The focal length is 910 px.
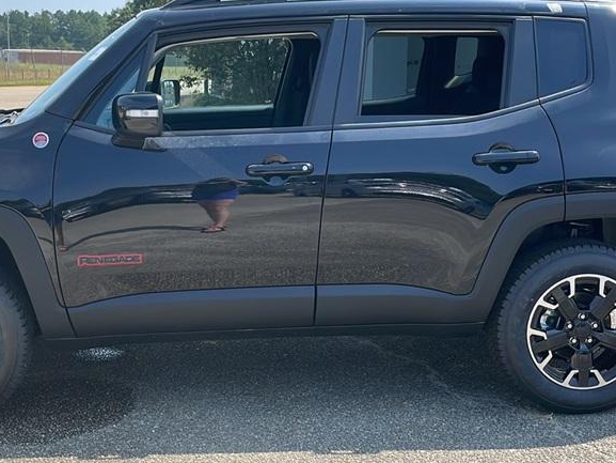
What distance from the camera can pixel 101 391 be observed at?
4375mm

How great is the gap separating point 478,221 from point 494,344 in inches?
23.6

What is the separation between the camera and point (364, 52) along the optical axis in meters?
4.09

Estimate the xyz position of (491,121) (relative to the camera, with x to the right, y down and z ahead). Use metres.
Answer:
(0.82, -0.49, 4.09)

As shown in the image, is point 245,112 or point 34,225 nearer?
point 34,225

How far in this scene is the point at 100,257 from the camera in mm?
3830

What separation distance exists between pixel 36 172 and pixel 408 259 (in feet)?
5.39

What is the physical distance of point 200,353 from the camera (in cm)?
497

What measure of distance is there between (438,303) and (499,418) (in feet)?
1.96

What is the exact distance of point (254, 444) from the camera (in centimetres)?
385

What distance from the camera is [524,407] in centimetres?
429

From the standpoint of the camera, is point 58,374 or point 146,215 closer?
point 146,215

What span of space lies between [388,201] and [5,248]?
1717 millimetres

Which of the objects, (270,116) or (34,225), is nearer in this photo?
(34,225)

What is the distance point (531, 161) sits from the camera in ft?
13.3

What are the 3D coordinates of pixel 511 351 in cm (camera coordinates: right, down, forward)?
(91, 54, 415)

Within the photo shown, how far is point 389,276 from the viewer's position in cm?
404

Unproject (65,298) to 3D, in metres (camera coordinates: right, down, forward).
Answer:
(-1.04, 0.29, 3.87)

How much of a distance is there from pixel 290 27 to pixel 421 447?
1915mm

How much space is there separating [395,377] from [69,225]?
6.06ft

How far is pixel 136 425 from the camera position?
401cm
